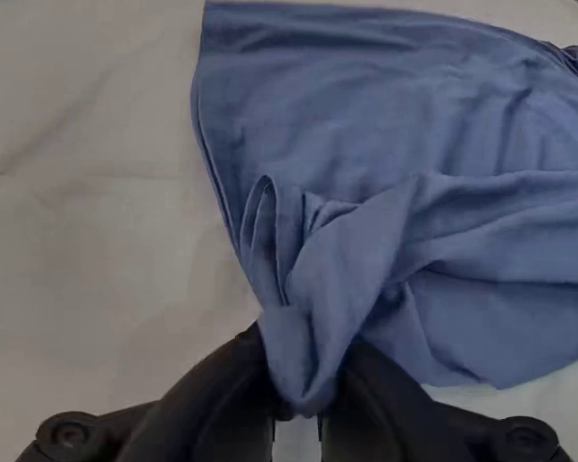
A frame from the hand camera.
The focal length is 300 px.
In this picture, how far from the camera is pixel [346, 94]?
7.3 in
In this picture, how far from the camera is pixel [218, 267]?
5.8 in
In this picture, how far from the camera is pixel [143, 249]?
5.9 in
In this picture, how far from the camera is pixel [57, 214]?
6.0 in
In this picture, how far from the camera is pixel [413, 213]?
5.8 in
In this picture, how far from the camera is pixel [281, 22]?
7.8 in
